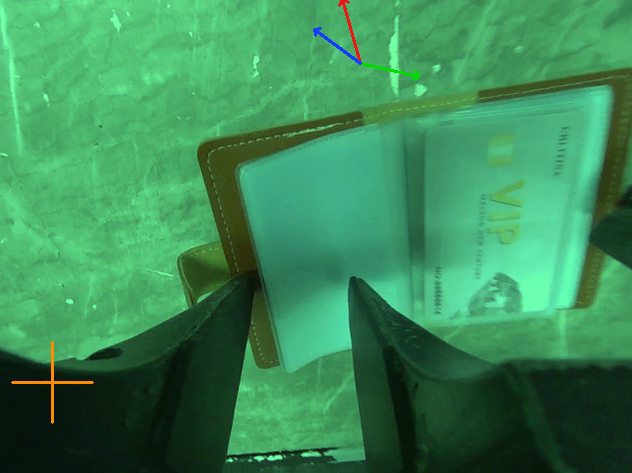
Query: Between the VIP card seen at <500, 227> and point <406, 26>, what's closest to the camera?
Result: Point <406, 26>, by the look of it.
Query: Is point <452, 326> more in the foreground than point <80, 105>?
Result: no
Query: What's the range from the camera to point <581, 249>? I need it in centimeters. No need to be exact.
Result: About 16 cm from the camera.
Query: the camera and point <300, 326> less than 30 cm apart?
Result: yes
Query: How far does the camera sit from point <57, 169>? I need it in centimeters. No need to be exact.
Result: Estimated at 15 cm.
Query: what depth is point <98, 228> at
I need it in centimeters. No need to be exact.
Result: Around 16 cm.
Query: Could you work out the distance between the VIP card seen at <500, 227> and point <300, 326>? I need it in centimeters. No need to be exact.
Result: I'd say 9 cm.
